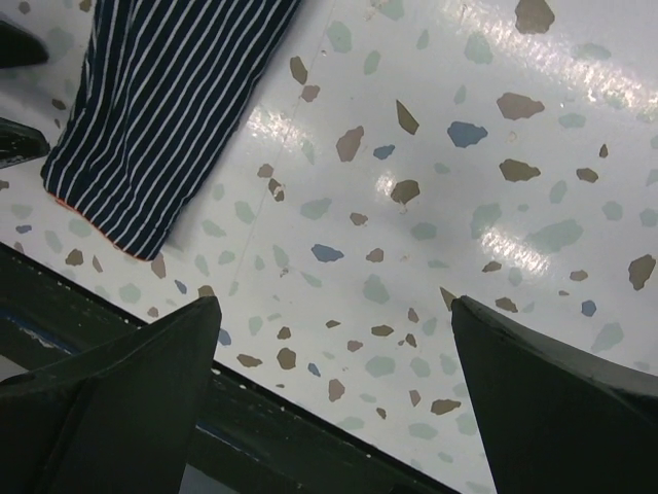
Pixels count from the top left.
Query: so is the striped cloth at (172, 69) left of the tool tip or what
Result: yes
